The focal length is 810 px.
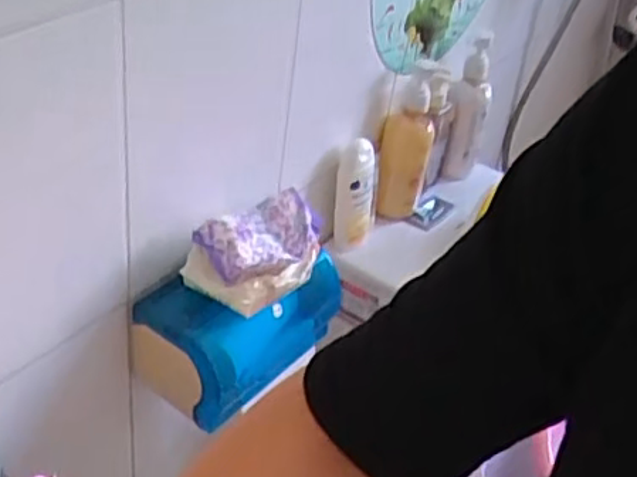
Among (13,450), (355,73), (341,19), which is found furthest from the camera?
(355,73)

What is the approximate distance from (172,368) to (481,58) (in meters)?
0.68

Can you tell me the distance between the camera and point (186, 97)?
3.149ft

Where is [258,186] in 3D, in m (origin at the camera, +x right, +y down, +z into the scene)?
(-0.091, -0.078, 1.213)

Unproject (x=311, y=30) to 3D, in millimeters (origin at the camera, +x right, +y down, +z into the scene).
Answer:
(-10, -253, 989)

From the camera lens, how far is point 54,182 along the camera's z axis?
804 mm

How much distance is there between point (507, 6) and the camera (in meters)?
1.36

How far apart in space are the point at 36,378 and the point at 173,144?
13.86 inches

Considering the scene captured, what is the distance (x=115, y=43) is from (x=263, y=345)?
42.0 centimetres

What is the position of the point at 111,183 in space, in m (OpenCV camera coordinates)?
(-0.222, -0.059, 0.851)

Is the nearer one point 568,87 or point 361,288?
point 361,288

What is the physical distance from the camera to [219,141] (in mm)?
1081

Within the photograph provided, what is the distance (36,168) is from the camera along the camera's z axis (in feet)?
2.54

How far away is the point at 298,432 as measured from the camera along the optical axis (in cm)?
39.2

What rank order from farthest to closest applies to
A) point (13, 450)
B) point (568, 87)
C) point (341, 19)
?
point (568, 87) → point (341, 19) → point (13, 450)

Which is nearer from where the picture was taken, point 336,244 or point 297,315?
point 297,315

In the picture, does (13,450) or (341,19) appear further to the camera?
(341,19)

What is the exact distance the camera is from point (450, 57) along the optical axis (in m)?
1.22

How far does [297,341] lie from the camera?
982 millimetres

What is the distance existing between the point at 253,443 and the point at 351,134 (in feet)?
2.97

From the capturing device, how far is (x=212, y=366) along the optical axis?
852mm

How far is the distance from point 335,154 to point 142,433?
0.44 m

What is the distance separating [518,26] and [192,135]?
0.68m
